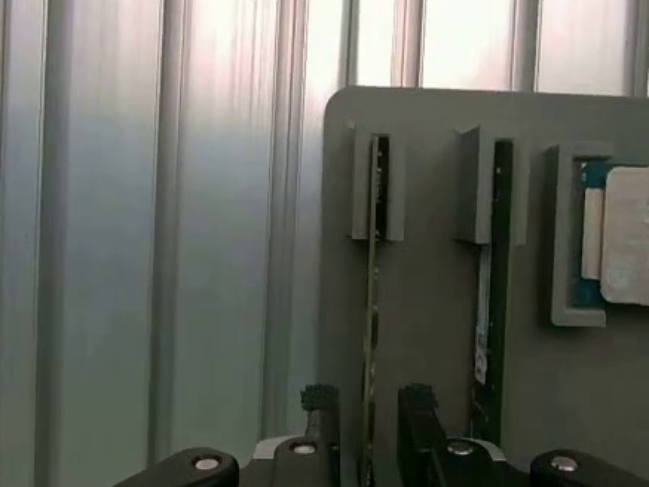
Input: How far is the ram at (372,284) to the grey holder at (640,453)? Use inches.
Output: Somewhere around 4 in.
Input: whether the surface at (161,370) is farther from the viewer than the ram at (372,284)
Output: yes
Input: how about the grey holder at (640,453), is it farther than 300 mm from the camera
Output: no
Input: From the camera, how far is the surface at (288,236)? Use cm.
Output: The depth is 20 cm.
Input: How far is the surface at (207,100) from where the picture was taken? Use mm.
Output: Its depth is about 197 mm.
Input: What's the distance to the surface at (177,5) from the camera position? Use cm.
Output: Estimated at 20 cm.
